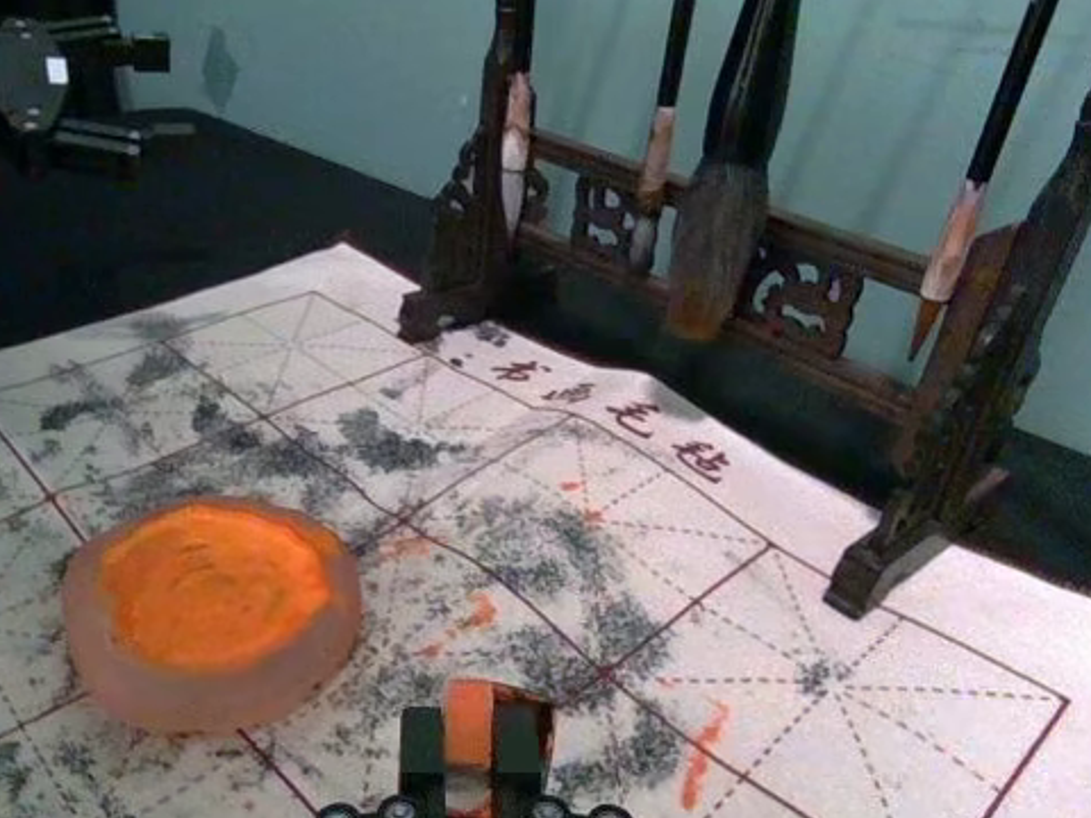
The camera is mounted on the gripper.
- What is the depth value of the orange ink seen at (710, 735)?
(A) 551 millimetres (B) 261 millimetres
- B
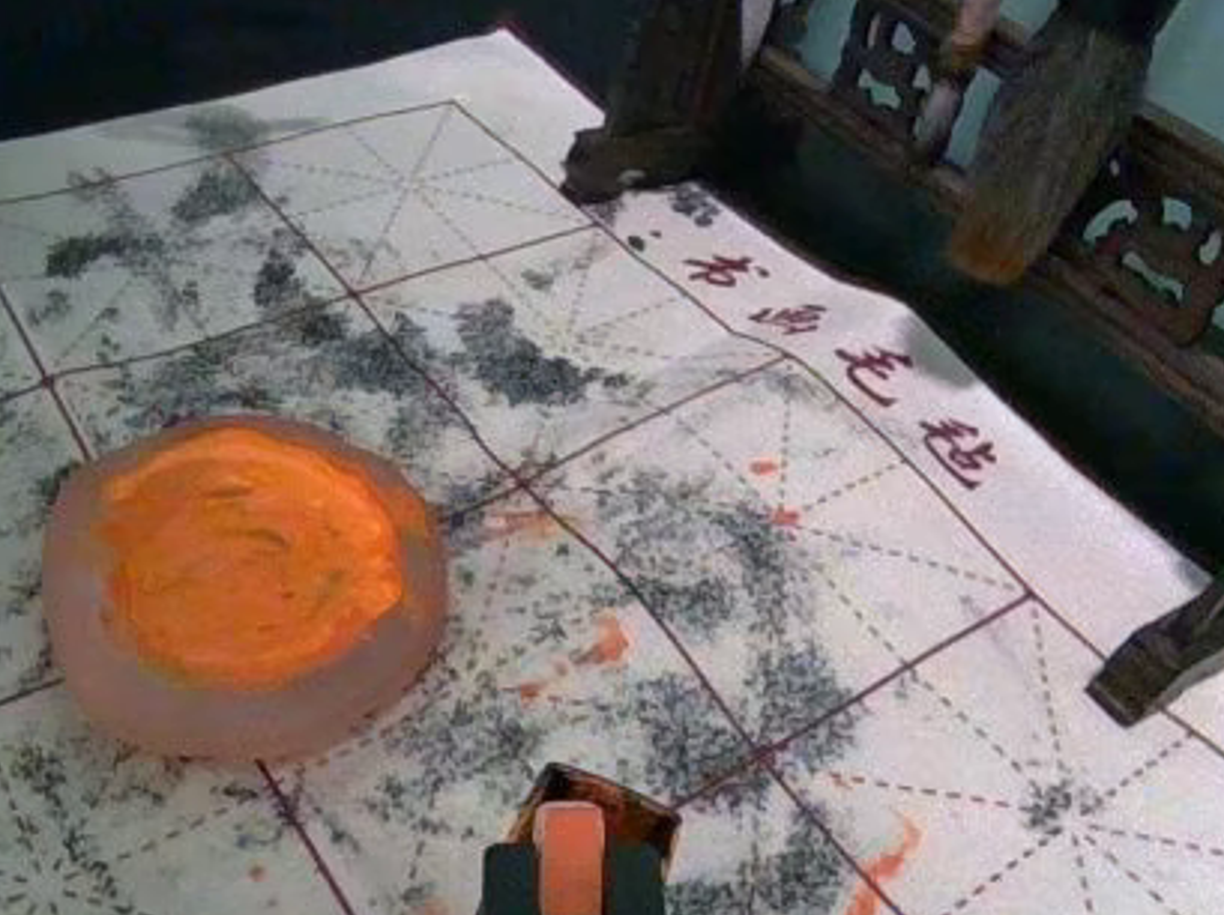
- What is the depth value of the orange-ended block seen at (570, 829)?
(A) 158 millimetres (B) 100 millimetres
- A
